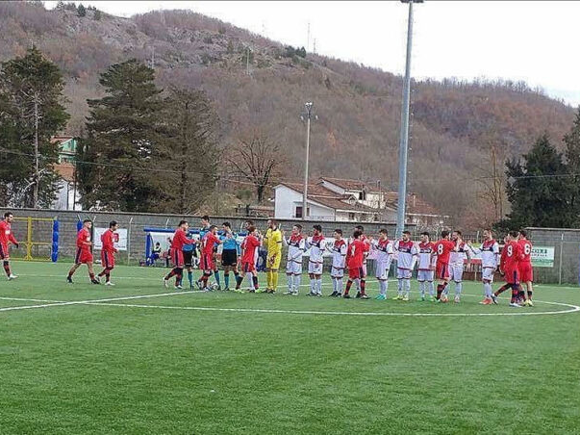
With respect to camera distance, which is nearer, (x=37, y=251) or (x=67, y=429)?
(x=67, y=429)

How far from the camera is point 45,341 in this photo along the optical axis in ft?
40.1

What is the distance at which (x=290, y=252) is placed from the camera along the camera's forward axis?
25484 mm

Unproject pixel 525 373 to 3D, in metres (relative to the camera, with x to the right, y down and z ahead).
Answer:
(3.02, 2.00, 11.11)

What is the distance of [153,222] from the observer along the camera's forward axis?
44.3 m

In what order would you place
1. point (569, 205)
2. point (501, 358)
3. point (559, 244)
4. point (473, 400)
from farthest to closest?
point (569, 205) > point (559, 244) > point (501, 358) > point (473, 400)

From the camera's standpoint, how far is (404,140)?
30507 mm

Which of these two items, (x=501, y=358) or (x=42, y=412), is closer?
(x=42, y=412)

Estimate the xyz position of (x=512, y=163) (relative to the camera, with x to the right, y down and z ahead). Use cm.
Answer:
(1662, -407, 6484)

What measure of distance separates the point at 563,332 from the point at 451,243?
759 cm

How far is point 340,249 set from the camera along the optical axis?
24.9m

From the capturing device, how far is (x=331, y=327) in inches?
615

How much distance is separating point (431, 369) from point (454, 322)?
6460 mm

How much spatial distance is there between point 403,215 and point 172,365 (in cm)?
2155

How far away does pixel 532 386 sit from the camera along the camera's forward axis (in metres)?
10.2

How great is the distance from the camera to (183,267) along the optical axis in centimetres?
2482

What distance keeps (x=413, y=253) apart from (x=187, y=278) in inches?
351

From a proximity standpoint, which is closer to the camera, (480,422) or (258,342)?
(480,422)

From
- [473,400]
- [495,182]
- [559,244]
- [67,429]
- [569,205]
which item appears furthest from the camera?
[495,182]

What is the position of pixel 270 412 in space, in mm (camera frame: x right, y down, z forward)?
(-181, 1829, 8133)

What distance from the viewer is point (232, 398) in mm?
8687

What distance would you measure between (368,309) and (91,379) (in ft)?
37.6

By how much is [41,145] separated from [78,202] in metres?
8.34
